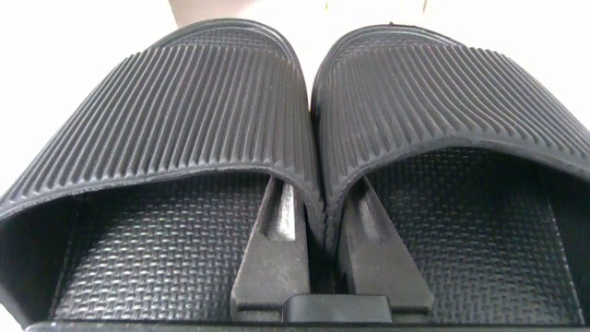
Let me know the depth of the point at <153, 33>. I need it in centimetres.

I'd say 36.1 centimetres.

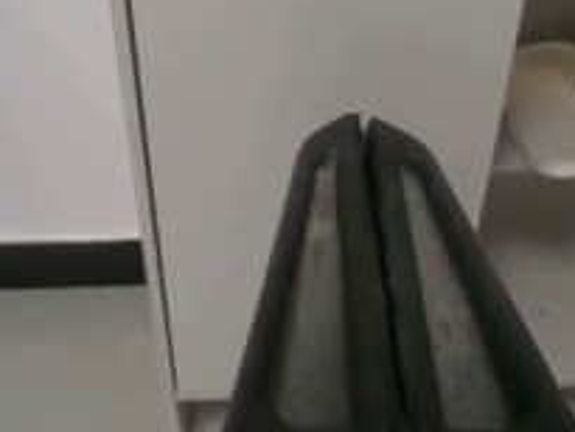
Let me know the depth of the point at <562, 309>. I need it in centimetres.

I'd say 103.9 centimetres.

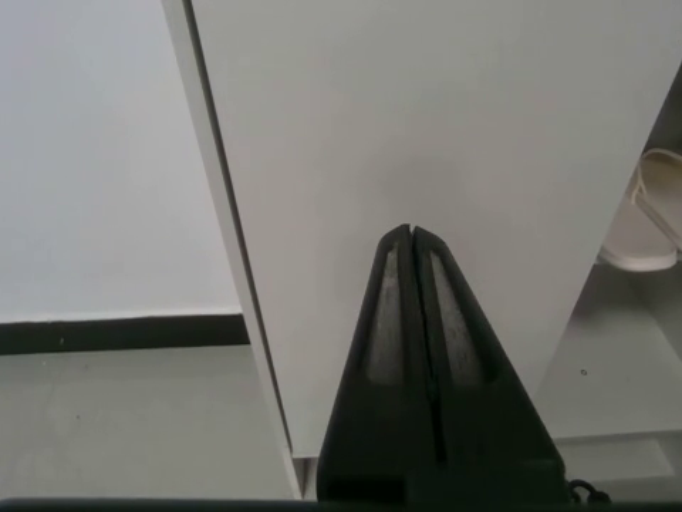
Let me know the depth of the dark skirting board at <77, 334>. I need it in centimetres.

I'd say 85.6 centimetres.

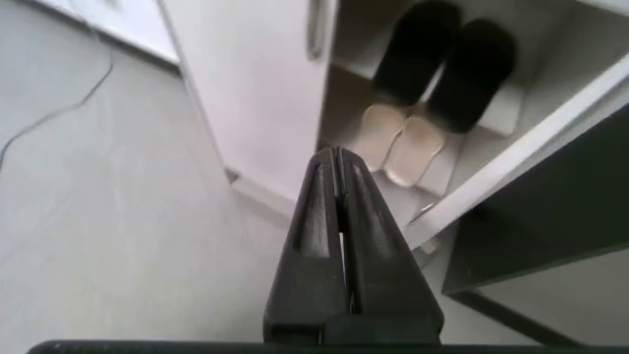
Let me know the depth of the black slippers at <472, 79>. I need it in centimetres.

I'd say 50.6 centimetres.

